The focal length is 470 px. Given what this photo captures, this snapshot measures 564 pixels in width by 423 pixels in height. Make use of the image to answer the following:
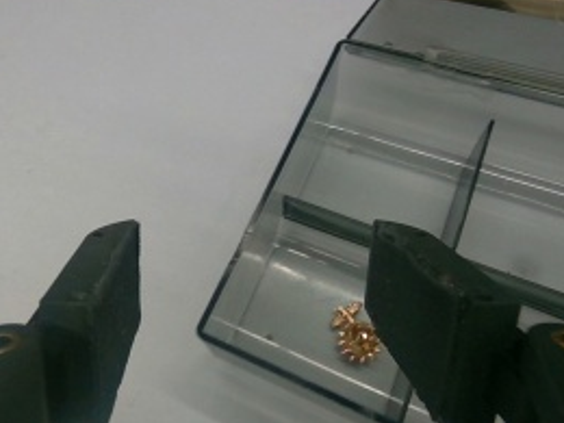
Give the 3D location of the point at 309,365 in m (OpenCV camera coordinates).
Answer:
(0.009, 0.055, 0.170)

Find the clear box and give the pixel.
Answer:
(424, 185)

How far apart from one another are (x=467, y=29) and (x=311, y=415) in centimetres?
19.1

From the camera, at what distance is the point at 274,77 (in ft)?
0.784

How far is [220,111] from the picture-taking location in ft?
0.751

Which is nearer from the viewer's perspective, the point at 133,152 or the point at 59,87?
the point at 133,152

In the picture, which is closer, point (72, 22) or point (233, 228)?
point (233, 228)

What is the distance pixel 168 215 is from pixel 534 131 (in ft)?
0.522

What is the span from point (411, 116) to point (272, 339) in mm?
117

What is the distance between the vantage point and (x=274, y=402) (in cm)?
16.5

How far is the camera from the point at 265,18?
0.849ft

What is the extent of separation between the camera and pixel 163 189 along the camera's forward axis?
208 millimetres

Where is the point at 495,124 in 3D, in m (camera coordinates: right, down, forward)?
(0.090, -0.037, 0.218)

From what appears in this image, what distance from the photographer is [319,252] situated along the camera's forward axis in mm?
190

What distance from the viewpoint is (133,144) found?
8.70 inches

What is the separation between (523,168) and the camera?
0.684ft

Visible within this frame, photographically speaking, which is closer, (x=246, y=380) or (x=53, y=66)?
(x=246, y=380)

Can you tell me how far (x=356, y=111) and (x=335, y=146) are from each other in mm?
21
